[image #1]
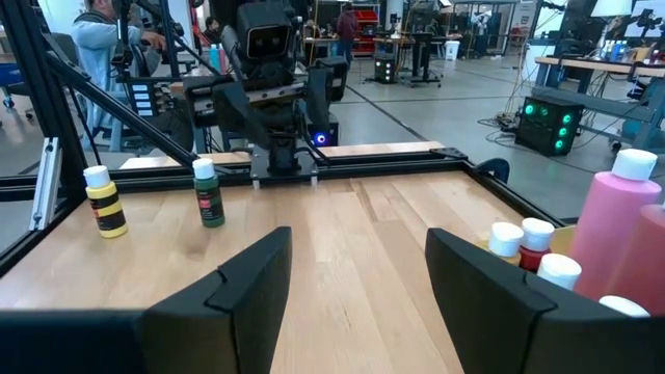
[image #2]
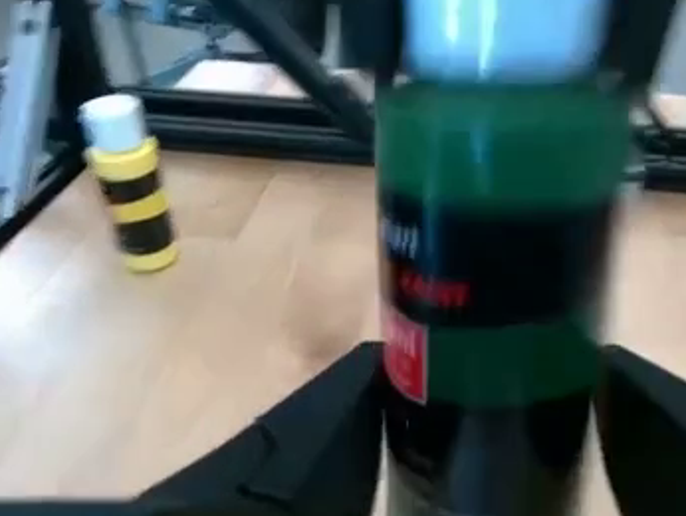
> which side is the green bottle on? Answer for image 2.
right
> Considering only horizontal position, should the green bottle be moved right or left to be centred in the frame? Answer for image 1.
right
